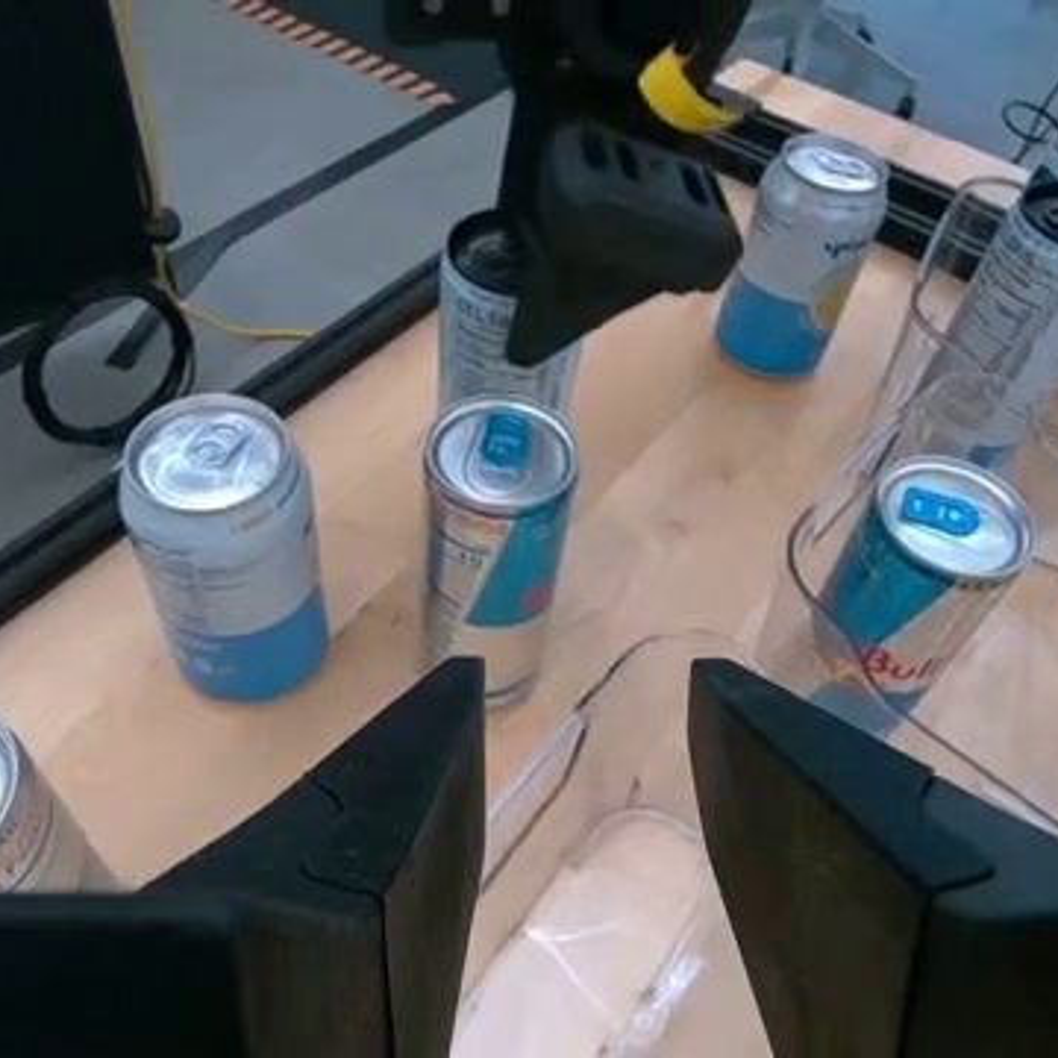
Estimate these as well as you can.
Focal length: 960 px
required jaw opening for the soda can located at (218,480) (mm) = 61
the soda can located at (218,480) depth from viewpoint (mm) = 315
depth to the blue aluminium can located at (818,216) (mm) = 475
